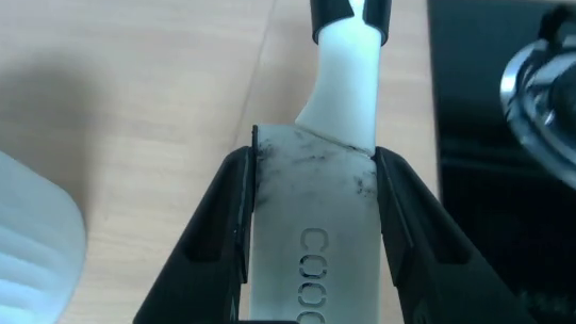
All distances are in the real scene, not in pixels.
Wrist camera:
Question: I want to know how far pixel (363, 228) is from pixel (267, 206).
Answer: 3.4 cm

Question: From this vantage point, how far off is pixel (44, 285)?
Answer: 23.7 cm

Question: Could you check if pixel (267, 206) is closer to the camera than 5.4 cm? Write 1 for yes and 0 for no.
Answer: 0

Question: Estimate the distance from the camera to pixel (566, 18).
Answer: 43.1 cm

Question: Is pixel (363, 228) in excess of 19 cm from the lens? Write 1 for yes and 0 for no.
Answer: 0

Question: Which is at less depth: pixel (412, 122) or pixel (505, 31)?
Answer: Pixel (412, 122)

